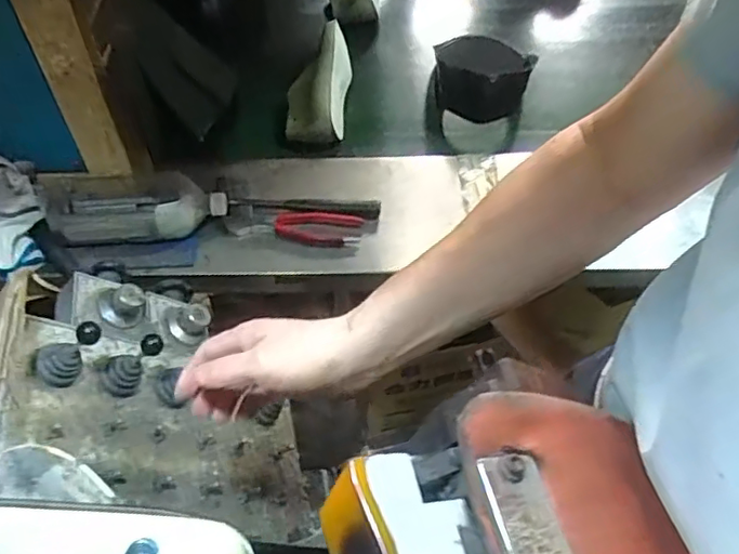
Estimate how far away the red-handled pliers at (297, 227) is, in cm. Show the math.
Edge pixels: (223, 218), (367, 233)
True span across the view ~ 19.5 cm
Apparent span = sqrt((367 - 223)**2 + (233 - 218)**2) = 145 px
Focal length ~ 620 px
Depth = focal length * true span / apparent span = 620 * 19.5 / 145 = 83.4 cm
